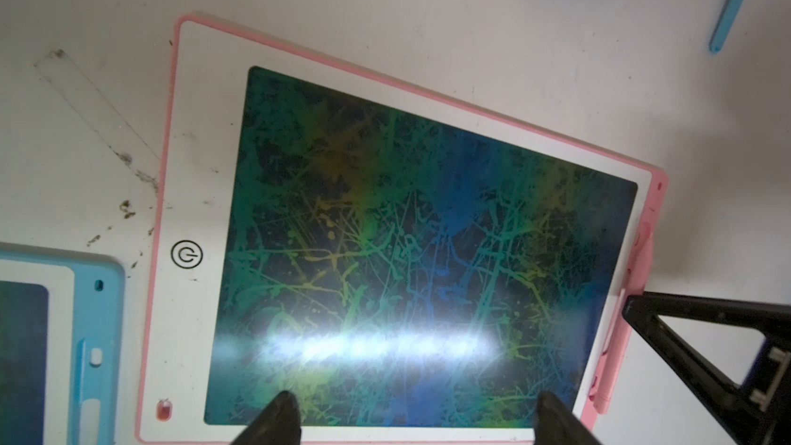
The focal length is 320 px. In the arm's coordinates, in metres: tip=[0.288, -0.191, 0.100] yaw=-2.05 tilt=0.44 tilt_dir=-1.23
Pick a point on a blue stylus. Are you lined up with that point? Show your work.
Blue stylus: at (732, 2)
Where the gripper would land: (370, 301)
Gap right in the picture: about 0.238 m
Gap up in the picture: about 0.169 m
Picture right, in the arm's axes = (cos(yaw), sin(yaw)) = (cos(-2.05), sin(-2.05)) = (-0.461, -0.887)
Picture up, in the arm's axes = (-sin(yaw), cos(yaw)) = (0.887, -0.461)
Move = gap right * picture right + gap up * picture up = 0.238 * (-0.461, -0.887) + 0.169 * (0.887, -0.461) = (0.040, -0.289) m
Target = tip + move = (0.288, -0.191) + (0.040, -0.289) = (0.328, -0.480) m
Distance to move = sqrt(0.040^2 + (-0.289)^2) = 0.292 m
Lined up (within 0.02 m)? 0.292 >= 0.02, so no
